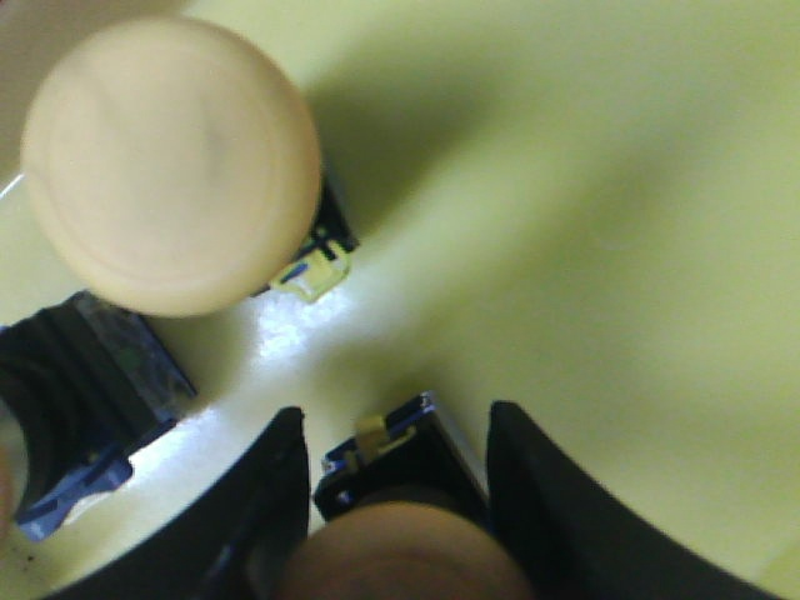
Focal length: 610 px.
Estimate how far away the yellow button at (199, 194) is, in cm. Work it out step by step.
Physical size ≈ 3.8 cm
Endpoints: (68, 55), (274, 273)
Apparent size = √((274 - 68)² + (273 - 55)²) = 300 px
Distance = focal length × physical size / apparent size = 610 × 3.8 / 300 = 7.7 cm
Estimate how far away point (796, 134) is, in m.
0.151
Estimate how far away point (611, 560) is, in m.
0.067
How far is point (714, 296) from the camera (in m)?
0.154
